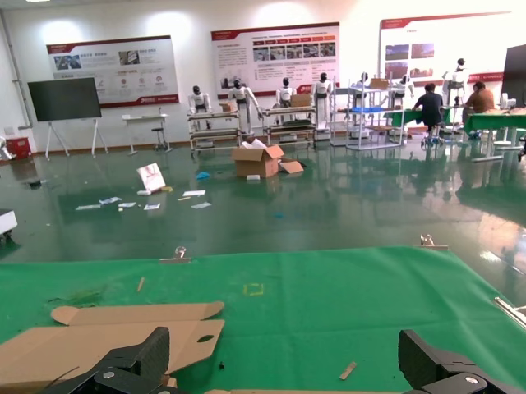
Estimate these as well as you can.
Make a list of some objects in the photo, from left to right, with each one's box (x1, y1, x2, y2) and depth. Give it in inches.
open brown cardboard box: [0, 302, 224, 394], 17.3 in
red box: [6, 137, 32, 159], 253.3 in
black television screen: [28, 78, 101, 121], 256.3 in
white standing desk: [122, 113, 172, 155], 271.1 in
metal binder clip: [159, 246, 191, 263], 31.3 in
white humanoid robot: [188, 85, 214, 148], 264.4 in
white humanoid robot: [228, 79, 262, 135], 262.2 in
open brown cardboard box: [232, 145, 284, 178], 163.7 in
white humanoid robot: [276, 77, 297, 124], 259.5 in
white humanoid robot: [311, 72, 332, 140], 259.7 in
white humanoid robot: [393, 75, 414, 108], 251.1 in
white humanoid robot: [442, 58, 469, 106], 248.1 in

